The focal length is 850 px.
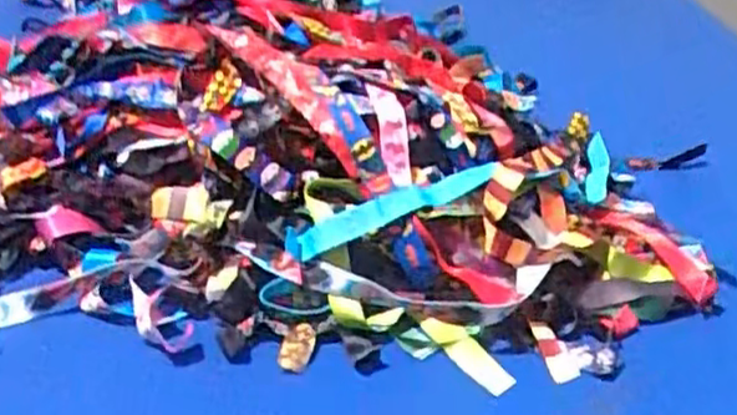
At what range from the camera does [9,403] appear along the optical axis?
540mm

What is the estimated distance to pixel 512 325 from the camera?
593 mm

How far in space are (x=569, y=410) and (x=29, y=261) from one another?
392mm

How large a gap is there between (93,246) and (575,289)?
35.0cm

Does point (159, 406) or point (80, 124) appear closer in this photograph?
point (159, 406)

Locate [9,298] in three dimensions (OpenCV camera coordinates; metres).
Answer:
(-0.240, 0.061, 0.578)

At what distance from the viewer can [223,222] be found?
0.611m

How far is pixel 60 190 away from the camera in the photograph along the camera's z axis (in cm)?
64.0

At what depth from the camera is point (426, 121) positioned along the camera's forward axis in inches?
24.66

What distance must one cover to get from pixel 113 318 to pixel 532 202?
321mm

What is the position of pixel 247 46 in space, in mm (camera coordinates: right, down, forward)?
(-88, -116, 621)

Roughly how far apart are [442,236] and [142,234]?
219 millimetres

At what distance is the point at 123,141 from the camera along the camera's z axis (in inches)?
24.69

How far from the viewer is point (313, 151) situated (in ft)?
1.975

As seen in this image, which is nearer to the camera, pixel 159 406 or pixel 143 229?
pixel 159 406

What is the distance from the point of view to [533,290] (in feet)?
1.960

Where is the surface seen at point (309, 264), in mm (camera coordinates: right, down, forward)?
(-40, 39, 582)

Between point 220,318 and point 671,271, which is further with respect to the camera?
point 671,271

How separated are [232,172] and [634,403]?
1.019ft

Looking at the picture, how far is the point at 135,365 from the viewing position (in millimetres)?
564

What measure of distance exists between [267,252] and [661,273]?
0.983ft
